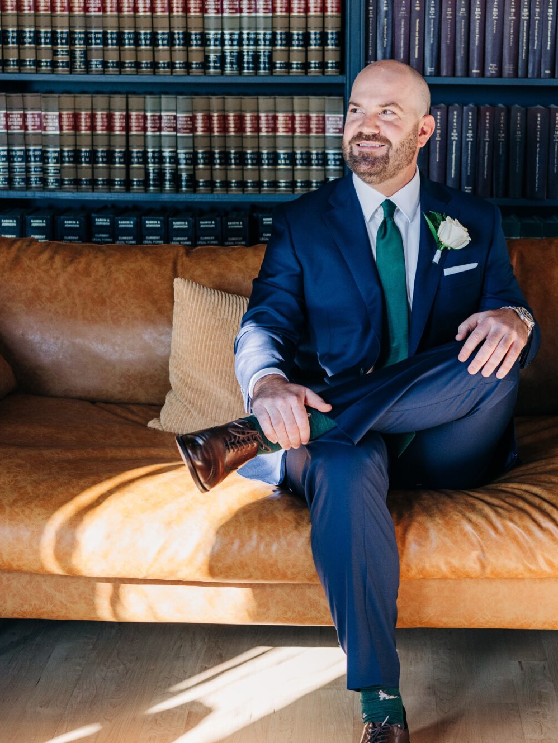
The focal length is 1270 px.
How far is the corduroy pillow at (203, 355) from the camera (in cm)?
270.5
